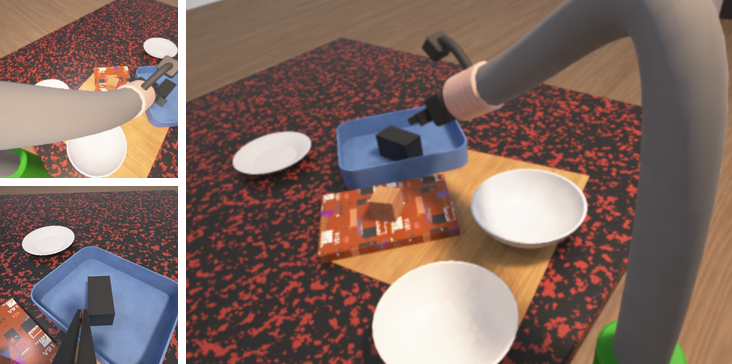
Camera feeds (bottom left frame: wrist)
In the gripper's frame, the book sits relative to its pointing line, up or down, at 8.1 cm down.
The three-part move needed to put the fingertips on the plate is 12.6 cm left, 6.1 cm up and 29.8 cm forward.
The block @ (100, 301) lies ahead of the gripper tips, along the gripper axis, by 6.8 cm.
